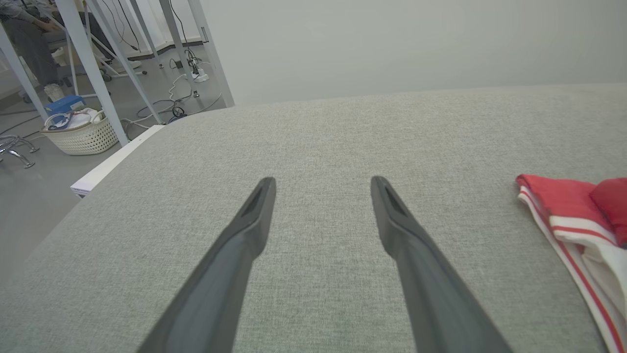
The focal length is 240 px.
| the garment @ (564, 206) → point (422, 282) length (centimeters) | 19.1 |
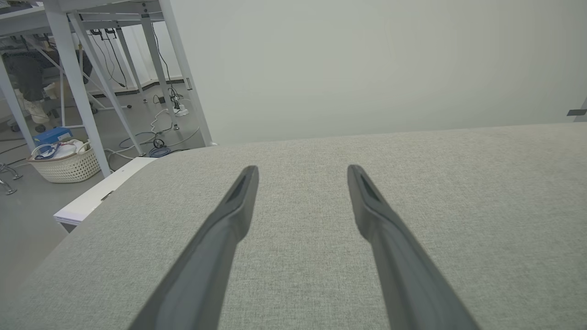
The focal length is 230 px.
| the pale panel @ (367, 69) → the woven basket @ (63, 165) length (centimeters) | 144.3 |
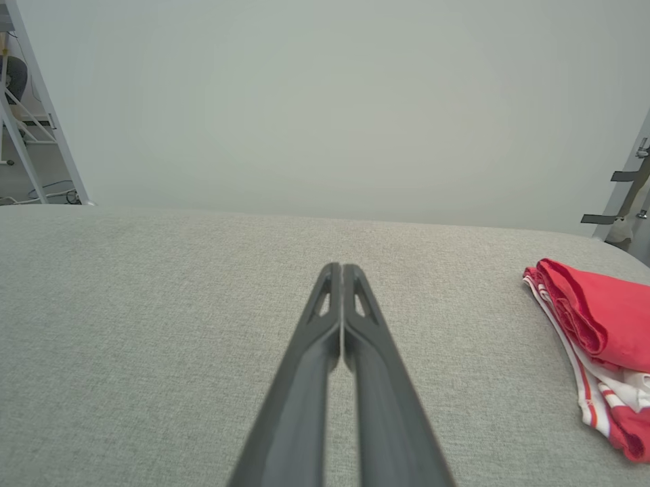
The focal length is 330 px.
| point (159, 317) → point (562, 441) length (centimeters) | 32.2 |
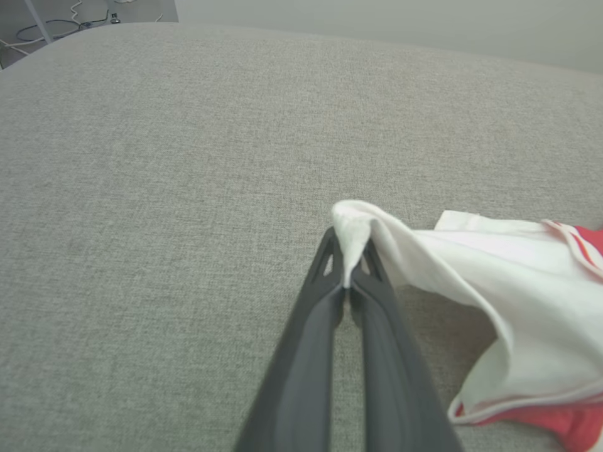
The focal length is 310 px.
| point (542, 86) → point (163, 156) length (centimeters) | 35.6 |
